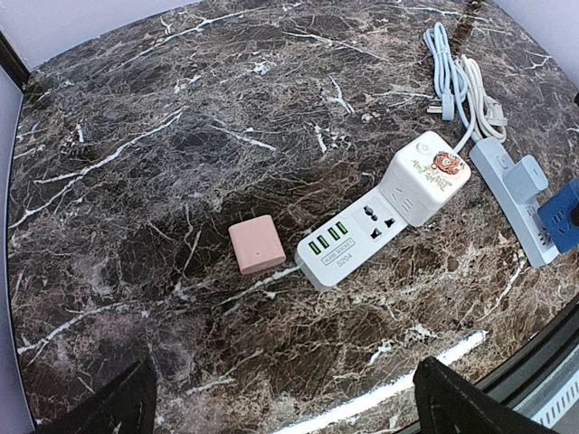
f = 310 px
Input: If the wrist rolled 180 degrees so the camera is upside down, would the pink block near (258, 248) show up to the right or left of the white power strip near (345, 243)?
Output: Right.
Input: Of the pink block near (258, 248) and the white power strip near (345, 243), how many sit further right in the photo than the white power strip near (345, 243): one or none?
Output: None.
